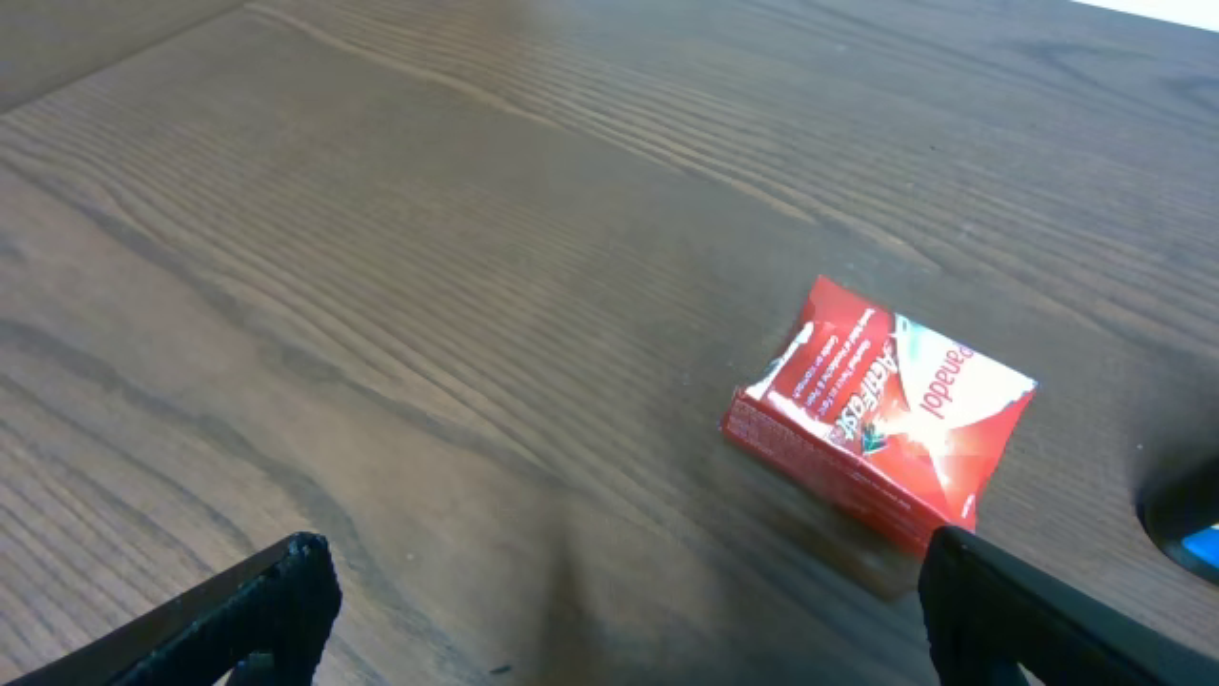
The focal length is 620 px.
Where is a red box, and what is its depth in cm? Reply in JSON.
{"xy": [879, 412], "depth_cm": 20.3}
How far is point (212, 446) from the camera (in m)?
0.232
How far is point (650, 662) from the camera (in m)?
0.189
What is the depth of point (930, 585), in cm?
9.3
